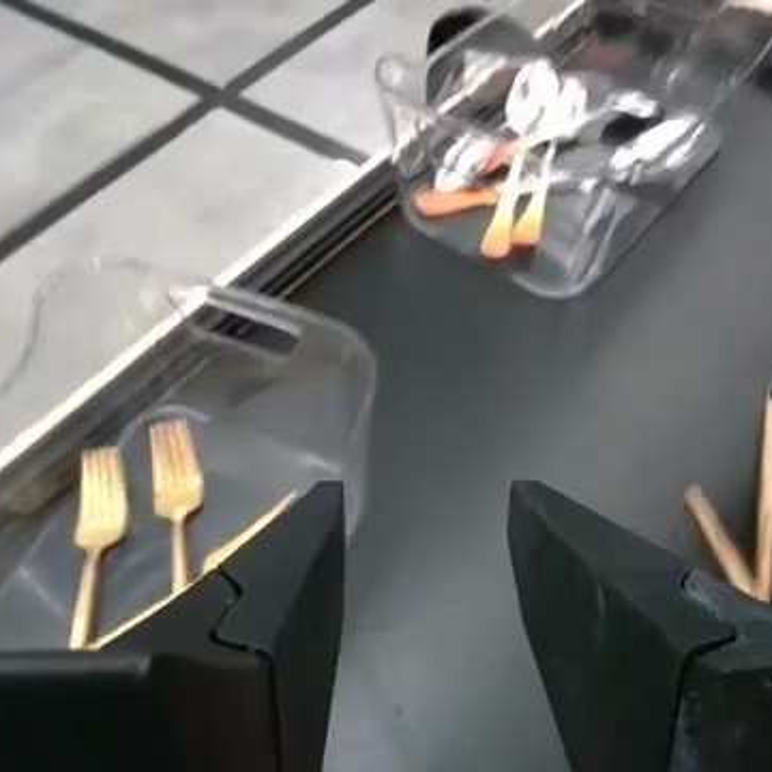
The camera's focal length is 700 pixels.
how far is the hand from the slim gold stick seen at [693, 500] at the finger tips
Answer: The distance separating the slim gold stick seen at [693, 500] from the fingertips is 29.0 cm.
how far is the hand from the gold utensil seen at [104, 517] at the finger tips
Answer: The distance separating the gold utensil seen at [104, 517] from the fingertips is 29.5 cm.
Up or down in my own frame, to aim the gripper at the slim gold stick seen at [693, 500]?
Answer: In gripper coordinates, pointing straight at the slim gold stick seen at [693, 500] requires the gripper to move down.
